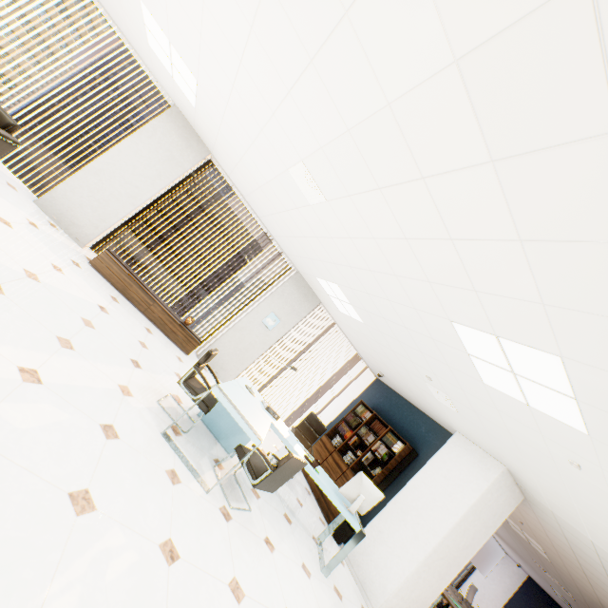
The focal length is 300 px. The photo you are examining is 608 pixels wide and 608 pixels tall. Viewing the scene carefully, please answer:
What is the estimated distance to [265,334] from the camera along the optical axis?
7.20 m

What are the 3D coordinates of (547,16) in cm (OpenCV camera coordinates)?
(84, -99, 105)

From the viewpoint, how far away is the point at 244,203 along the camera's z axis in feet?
22.2

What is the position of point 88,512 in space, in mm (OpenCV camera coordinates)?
(-1347, 1305, 1902)

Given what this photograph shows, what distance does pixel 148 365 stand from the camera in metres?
4.27

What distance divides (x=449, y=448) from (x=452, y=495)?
798mm

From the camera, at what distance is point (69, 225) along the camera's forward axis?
5.45 metres

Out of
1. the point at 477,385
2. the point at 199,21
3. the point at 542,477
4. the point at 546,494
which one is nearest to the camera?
the point at 199,21

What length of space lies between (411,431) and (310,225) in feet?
17.0

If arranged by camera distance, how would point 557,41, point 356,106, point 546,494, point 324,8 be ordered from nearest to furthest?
point 557,41 < point 324,8 < point 356,106 < point 546,494

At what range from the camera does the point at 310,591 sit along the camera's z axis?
136 inches

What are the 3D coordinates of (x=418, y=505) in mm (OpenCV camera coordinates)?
(1955, 3447, 5191)

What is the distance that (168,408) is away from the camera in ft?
12.5

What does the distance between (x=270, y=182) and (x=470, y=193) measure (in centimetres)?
325

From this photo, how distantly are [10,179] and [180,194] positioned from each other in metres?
57.2

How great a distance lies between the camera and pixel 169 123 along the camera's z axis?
5656 mm

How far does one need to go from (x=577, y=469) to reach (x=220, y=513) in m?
3.66

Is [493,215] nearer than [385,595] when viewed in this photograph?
Yes

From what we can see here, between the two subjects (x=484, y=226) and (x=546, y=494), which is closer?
(x=484, y=226)

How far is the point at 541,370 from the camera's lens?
2434mm

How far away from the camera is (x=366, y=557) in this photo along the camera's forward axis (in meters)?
5.07

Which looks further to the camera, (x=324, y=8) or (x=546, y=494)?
(x=546, y=494)

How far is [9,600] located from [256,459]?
264cm
